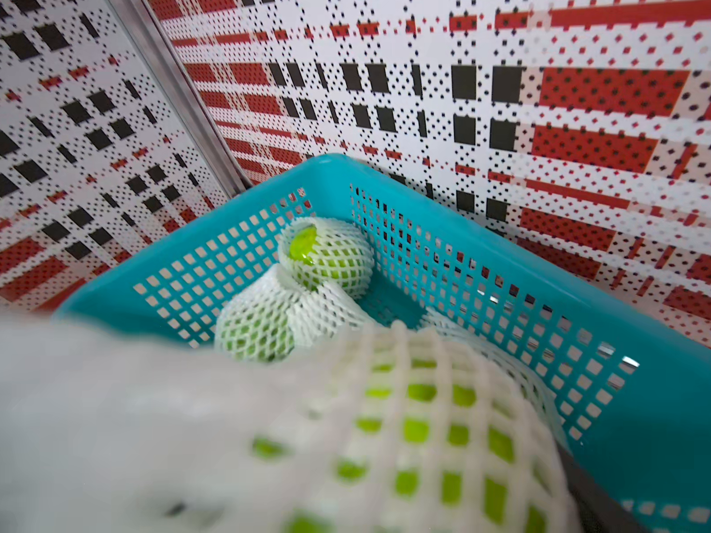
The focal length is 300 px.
Distance, the spot at [300, 302] to the spot at [467, 263] (m)?
Answer: 0.127
How far apart, point to point, are the spot at [415, 171] and the spot at [597, 87] (m)?
Answer: 0.161
In this picture, how far from the camera is the spot at [421, 105] (m)?
Answer: 0.244
Please estimate how far the spot at [421, 105] lies from the spot at [546, 93]. In m, please.
Answer: 0.096
